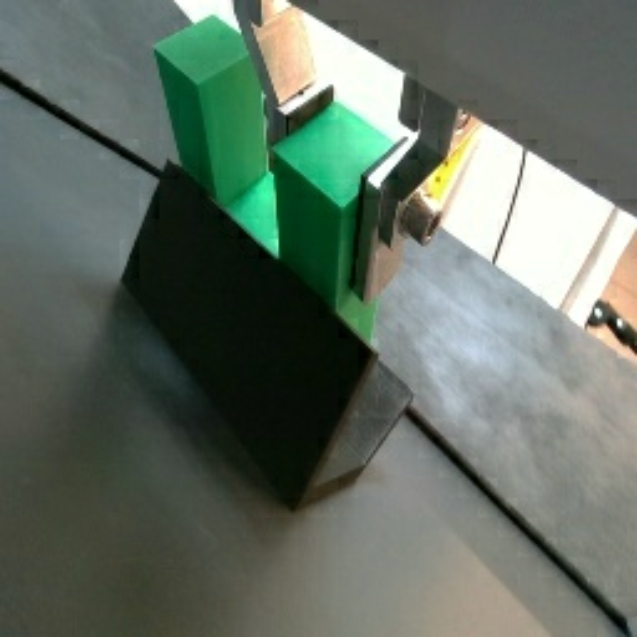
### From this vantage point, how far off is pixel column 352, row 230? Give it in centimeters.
11.9

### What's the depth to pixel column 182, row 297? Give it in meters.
0.163

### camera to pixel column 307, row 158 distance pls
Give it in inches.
4.7

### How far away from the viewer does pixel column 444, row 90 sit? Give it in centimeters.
7.2

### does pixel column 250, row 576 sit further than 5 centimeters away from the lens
yep

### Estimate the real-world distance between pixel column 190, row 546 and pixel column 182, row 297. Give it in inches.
3.5

